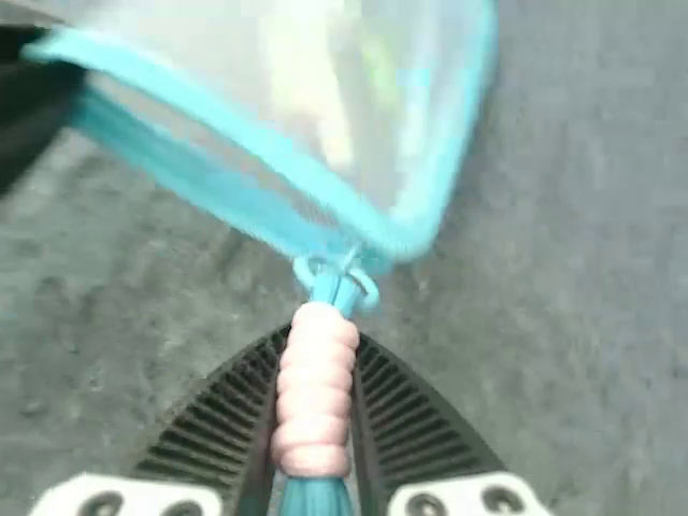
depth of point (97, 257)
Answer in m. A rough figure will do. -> 0.22
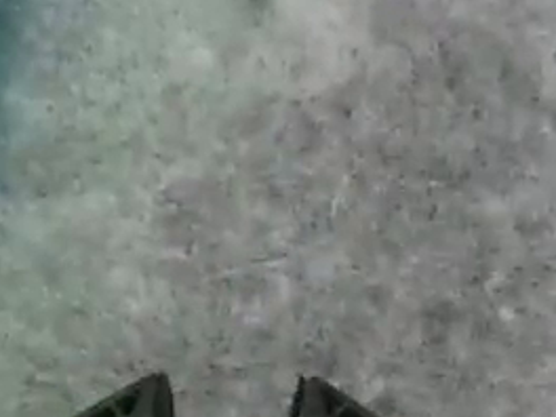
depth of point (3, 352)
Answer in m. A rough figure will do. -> 0.14
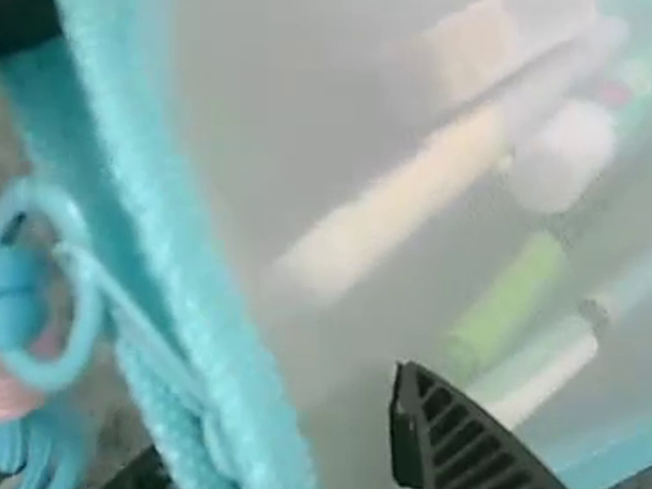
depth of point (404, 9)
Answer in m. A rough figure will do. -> 0.21
